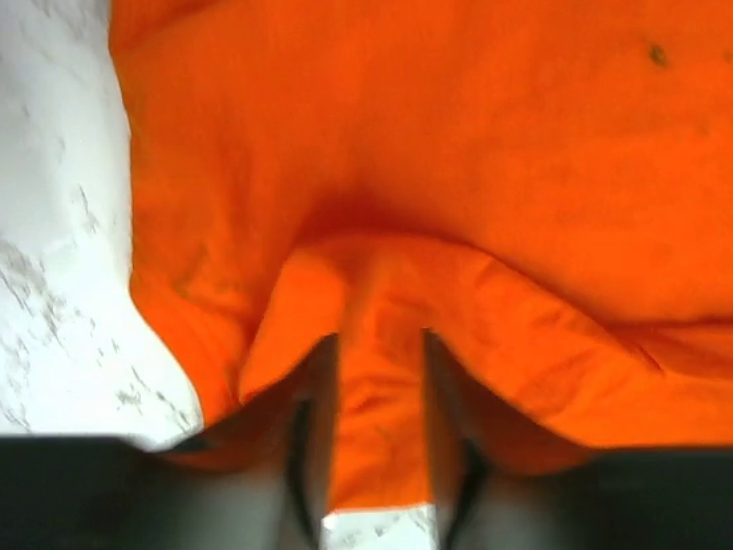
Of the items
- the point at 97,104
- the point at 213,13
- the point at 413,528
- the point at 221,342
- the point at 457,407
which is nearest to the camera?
the point at 457,407

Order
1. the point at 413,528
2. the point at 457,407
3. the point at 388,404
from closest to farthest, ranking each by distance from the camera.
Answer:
the point at 457,407 → the point at 388,404 → the point at 413,528

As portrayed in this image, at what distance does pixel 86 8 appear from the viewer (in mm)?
180

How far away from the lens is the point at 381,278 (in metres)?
0.215

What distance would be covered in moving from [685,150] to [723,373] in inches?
5.02

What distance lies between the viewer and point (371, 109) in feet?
0.622

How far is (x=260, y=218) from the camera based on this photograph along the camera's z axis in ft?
0.686

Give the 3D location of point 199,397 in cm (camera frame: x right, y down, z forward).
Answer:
(-7.9, 5.8, 24.9)

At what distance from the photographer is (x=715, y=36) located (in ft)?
0.592

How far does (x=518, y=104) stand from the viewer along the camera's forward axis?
0.629ft

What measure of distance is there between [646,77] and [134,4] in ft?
0.587

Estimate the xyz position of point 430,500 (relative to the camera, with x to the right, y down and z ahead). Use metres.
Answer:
(0.036, 0.124, 0.285)

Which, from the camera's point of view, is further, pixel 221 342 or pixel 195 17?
pixel 221 342

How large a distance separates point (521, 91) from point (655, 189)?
2.86 inches

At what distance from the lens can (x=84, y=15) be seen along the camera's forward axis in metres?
0.181

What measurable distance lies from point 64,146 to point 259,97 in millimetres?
82

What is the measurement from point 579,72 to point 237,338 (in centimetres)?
17.8

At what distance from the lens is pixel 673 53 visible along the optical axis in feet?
0.602

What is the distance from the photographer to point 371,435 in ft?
0.878

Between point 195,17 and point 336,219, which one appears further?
point 336,219

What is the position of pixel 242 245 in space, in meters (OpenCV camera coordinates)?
(-0.050, -0.012, 0.214)

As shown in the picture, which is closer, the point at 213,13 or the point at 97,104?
the point at 213,13

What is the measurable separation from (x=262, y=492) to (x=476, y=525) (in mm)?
29
